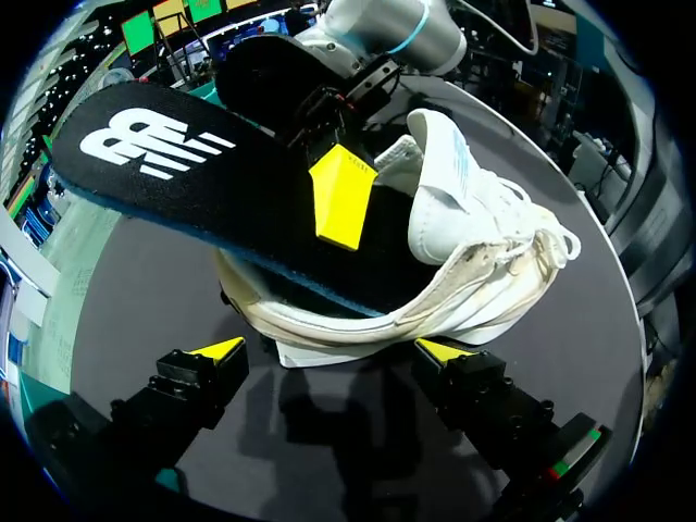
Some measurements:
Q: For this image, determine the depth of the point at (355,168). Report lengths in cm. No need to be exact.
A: 9 cm
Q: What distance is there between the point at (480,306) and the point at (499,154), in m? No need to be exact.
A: 0.34 m
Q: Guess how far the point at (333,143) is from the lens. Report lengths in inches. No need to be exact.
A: 4 in
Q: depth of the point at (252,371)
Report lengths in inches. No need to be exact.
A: 7 in
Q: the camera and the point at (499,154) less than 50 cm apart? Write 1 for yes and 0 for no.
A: 1
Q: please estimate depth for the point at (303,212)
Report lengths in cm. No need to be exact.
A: 9 cm
